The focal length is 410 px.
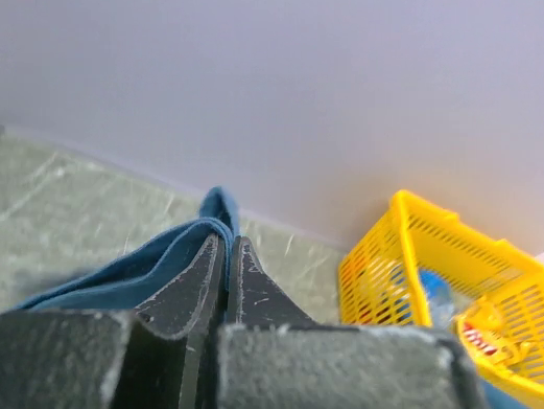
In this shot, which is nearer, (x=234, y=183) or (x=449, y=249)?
(x=234, y=183)

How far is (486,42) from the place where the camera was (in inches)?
23.47

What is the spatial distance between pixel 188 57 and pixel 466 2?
0.394 meters

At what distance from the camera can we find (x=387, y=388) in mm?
31

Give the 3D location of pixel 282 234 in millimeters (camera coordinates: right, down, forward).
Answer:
(22, 66, 909)

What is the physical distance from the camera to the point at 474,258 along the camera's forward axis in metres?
0.907

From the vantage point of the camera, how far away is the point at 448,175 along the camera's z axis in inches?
31.32

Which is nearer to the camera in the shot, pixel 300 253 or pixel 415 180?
pixel 415 180

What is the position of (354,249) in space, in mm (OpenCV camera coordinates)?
(175, 96, 888)

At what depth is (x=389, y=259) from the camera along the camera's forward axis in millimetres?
756

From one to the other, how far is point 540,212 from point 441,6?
53.3 centimetres

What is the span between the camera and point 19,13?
539 millimetres

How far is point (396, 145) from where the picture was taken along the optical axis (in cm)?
74.3

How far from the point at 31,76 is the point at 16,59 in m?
0.034

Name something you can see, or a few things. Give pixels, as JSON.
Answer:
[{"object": "fabric", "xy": [125, 270]}]

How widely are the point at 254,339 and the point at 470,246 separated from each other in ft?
3.113

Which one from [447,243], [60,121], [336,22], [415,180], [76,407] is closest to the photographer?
[76,407]

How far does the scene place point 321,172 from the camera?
2.599 ft
